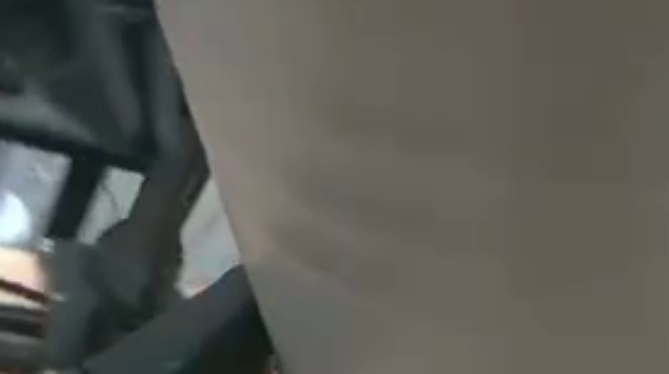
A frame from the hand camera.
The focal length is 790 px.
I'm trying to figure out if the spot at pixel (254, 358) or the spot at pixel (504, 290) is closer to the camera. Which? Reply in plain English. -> I'd say the spot at pixel (504, 290).
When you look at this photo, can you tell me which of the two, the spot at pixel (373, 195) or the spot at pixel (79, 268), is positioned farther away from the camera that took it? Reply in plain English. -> It's the spot at pixel (79, 268).
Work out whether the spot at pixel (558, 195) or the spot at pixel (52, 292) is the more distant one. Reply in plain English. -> The spot at pixel (52, 292) is further away.
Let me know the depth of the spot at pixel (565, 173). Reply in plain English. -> Approximately 51 mm.
